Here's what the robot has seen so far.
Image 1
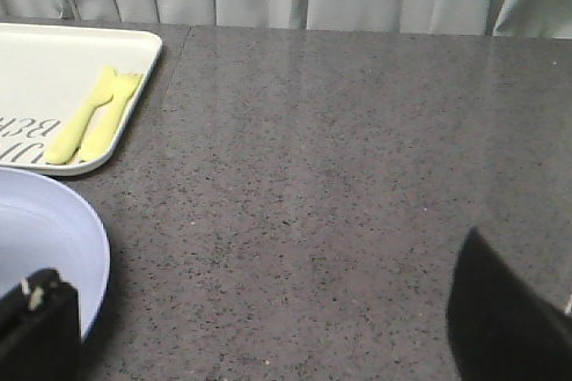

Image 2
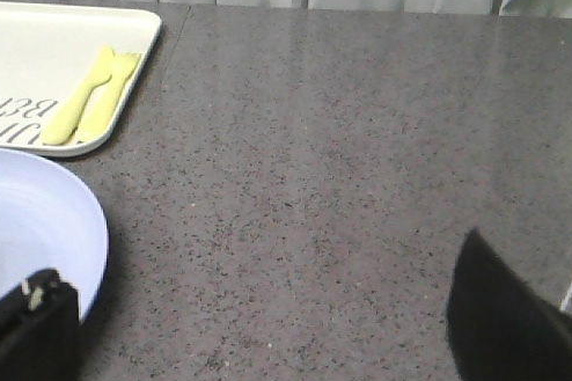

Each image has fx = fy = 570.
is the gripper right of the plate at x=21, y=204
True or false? True.
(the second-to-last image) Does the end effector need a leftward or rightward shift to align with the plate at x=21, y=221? Left.
